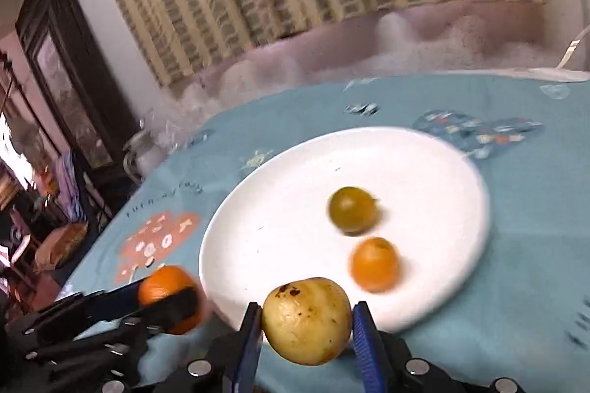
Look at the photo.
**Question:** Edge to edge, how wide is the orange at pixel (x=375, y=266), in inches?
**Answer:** 1.3in

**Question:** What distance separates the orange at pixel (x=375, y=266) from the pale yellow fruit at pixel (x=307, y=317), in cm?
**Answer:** 10.3cm

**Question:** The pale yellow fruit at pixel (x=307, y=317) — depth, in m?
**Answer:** 0.105m

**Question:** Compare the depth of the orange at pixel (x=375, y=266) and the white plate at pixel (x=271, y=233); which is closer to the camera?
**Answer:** The orange

